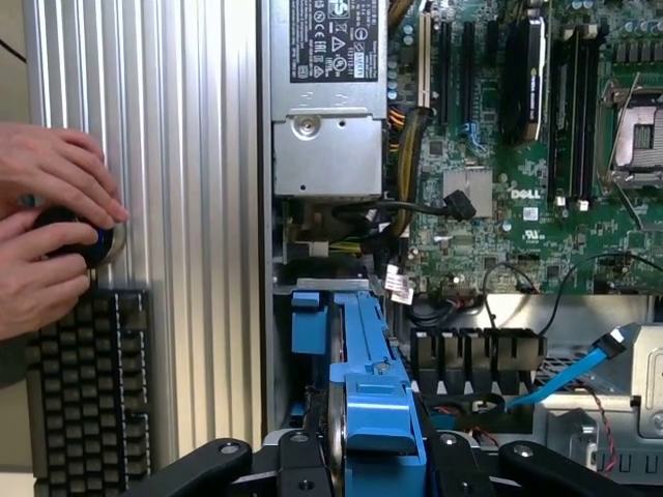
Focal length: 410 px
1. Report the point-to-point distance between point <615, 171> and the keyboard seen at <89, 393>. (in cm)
Around 54.3 cm.
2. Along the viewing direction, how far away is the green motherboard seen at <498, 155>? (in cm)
Around 37.4 cm.
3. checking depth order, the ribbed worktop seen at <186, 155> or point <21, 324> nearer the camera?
Point <21, 324>.
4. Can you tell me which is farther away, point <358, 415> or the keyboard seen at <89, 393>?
The keyboard seen at <89, 393>.
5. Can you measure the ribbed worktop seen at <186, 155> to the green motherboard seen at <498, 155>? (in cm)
Around 30.3 cm.
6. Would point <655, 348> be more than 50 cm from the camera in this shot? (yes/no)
No.
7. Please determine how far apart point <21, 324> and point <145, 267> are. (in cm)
Around 12.4 cm.
